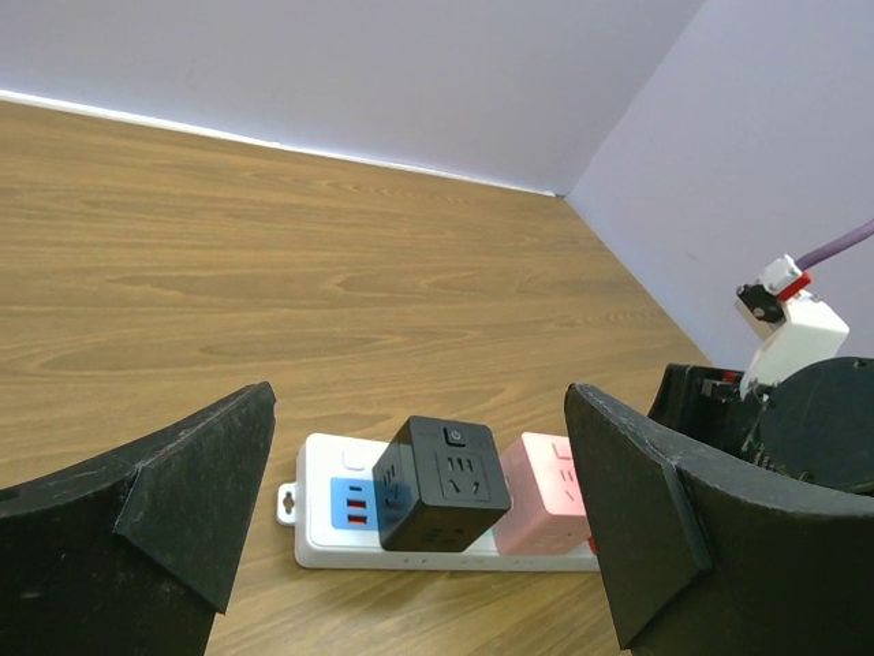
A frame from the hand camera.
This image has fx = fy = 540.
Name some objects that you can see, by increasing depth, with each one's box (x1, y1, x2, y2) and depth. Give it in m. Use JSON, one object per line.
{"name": "black cube block", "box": [373, 417, 511, 552], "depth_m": 0.295}
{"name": "pink cube block", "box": [493, 432, 591, 555], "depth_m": 0.317}

